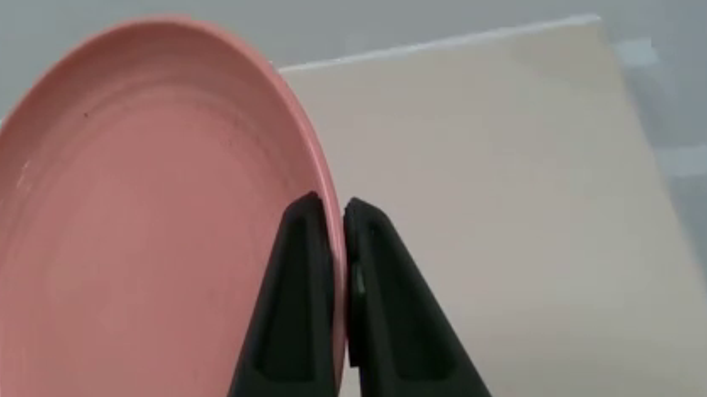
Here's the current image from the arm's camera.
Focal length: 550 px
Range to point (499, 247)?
36.6 cm

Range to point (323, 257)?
10.0 cm

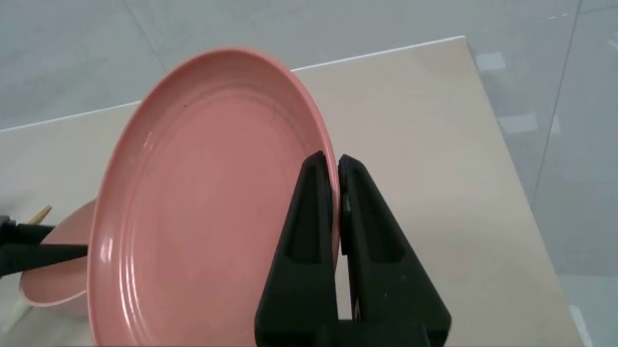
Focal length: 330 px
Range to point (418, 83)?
47.5 cm

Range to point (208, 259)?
15.9 cm

